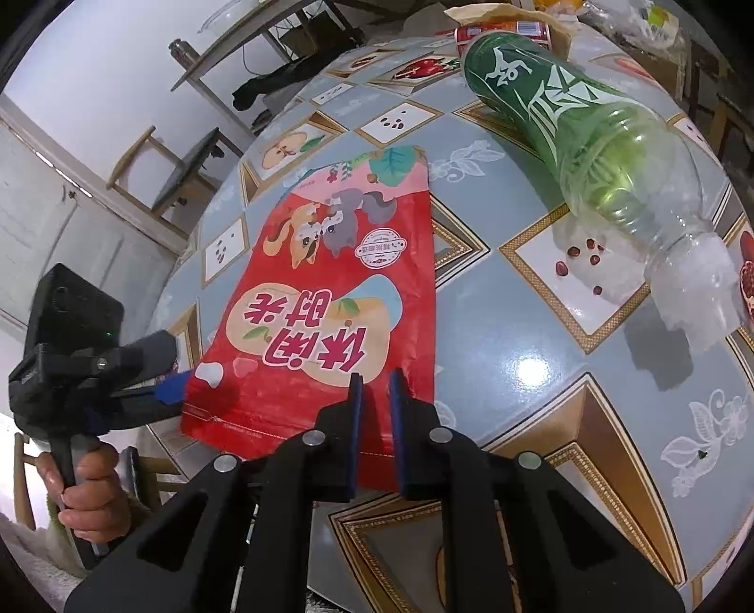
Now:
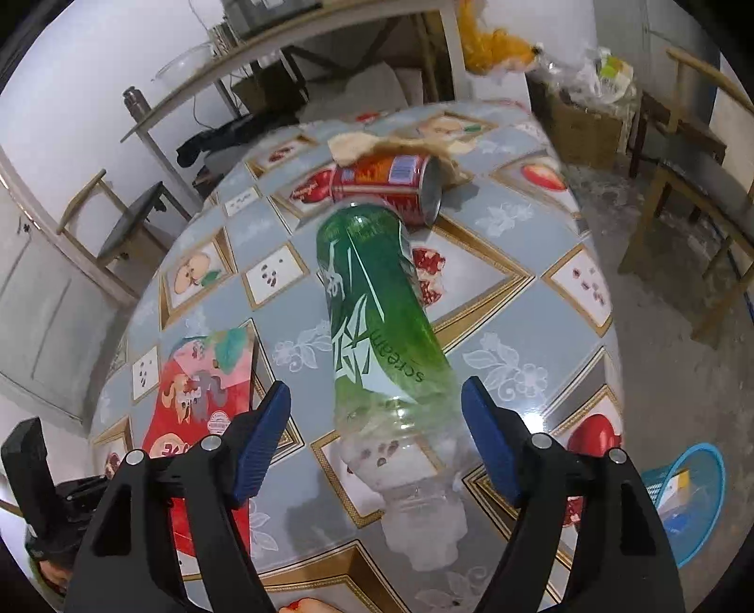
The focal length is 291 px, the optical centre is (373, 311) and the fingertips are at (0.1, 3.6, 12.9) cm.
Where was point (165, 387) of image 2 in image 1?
[270, 233]
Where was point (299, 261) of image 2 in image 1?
[427, 108]
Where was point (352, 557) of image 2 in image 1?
[583, 404]
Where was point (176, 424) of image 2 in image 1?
[287, 270]
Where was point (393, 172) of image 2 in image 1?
[520, 28]
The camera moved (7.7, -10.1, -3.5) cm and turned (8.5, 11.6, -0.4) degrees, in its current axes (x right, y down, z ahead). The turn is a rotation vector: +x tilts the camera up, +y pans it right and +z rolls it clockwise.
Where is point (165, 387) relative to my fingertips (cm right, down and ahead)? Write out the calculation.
In image 1: (270, 233)
Lens distortion: too large to triangulate
Depth by eye ≈ 23.3 cm
Right of the camera ≈ -21.2 cm
Down from the camera ≈ 7.7 cm
Offset = (right, down, depth) - fingertips = (-21.2, 7.7, 23.3) - (0.1, 3.6, 12.9) = (-21.3, 4.1, 10.4) cm
Between the fingers? no
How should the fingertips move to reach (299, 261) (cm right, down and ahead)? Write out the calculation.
In image 1: (427, 108)
Lens distortion: too large to triangulate
Depth by eye ≈ 28.1 cm
Right of the camera ≈ -7.4 cm
Down from the camera ≈ -5.0 cm
Offset = (right, down, depth) - fingertips = (-7.4, -5.0, 28.1) - (0.1, 3.6, 12.9) = (-7.5, -8.6, 15.2) cm
Between the fingers? no
